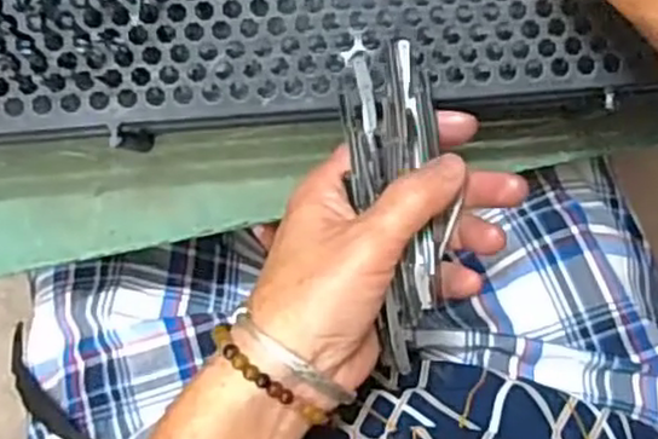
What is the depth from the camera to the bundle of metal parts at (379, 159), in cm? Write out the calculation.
Edge pixels: (343, 53), (410, 368)
Physical size across the view: about 13.6 cm
Apparent size = sqrt((410 - 343)^2 + (368 - 53)^2) = 322 px
Focal length: about 820 px
Depth = focal length * physical size / apparent size = 820 * 13.6 / 322 = 34.6 cm
